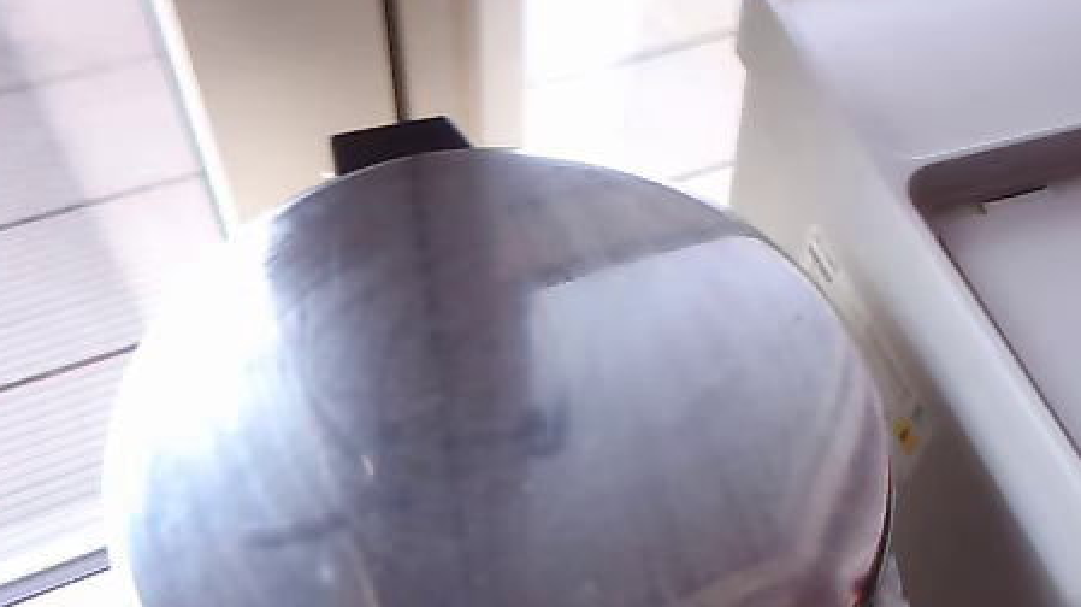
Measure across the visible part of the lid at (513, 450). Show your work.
Real size ≈ 27.7 cm
Edges: (132, 582), (847, 335)
Size in pixels = √((847 − 132)² + (582 − 335)²) = 756 px
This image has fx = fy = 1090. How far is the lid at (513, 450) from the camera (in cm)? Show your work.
Distance from the camera = focal length × real size ÷ size in pixels = 1090 × 27.7 ÷ 756 = 39.9 cm
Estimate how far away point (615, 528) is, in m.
0.39
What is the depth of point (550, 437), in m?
0.40
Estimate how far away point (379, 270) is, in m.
0.43
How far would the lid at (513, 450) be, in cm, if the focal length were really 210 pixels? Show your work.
Distance from the camera = focal length × real size ÷ size in pixels = 210 × 27.7 ÷ 756 = 7.7 cm
